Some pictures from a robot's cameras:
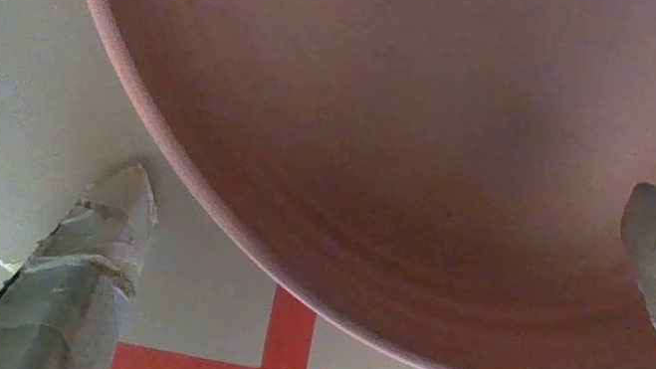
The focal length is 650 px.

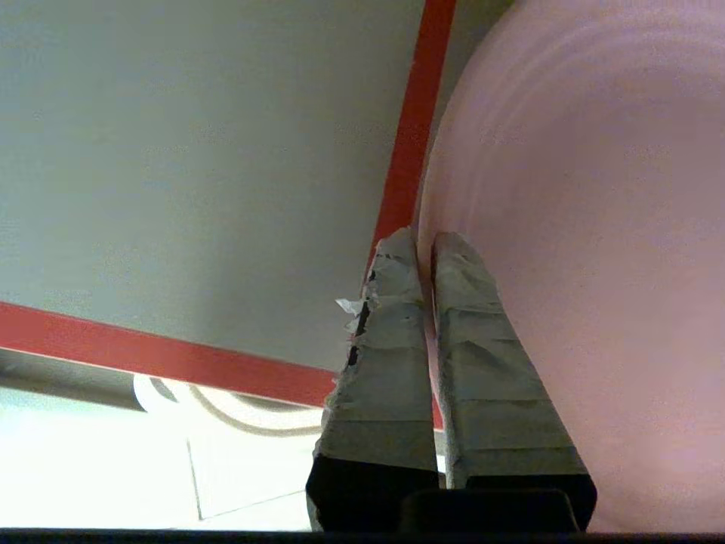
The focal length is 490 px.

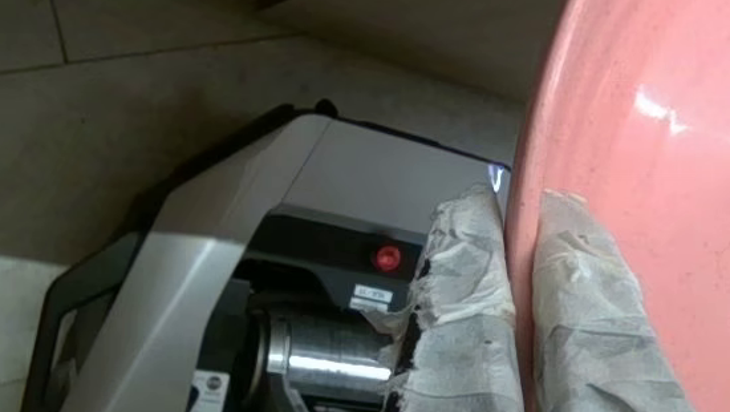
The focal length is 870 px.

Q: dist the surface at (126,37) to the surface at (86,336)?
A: 35.6 cm
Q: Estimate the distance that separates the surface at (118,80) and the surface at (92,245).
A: 18.5 cm
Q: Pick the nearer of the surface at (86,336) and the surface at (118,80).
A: The surface at (86,336)
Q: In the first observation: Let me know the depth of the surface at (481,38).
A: 13.9 cm
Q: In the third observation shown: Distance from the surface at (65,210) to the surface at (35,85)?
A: 13.5 cm
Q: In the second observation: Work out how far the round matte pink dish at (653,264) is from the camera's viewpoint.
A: 17.2 cm
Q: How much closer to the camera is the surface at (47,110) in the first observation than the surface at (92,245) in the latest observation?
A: 87.9 cm
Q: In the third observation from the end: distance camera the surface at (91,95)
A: 11.6 cm
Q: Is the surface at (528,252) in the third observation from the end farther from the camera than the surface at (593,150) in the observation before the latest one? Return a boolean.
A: False
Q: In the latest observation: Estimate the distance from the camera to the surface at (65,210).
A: 97.9 cm
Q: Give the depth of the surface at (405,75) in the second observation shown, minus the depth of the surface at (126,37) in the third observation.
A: -86.0 cm
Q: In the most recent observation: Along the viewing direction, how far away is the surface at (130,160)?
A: 99.8 cm
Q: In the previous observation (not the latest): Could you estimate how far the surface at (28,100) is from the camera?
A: 10.2 cm
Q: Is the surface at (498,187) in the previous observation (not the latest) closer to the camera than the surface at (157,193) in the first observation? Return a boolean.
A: False
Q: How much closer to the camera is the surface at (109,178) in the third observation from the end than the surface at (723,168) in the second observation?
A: 5.8 cm
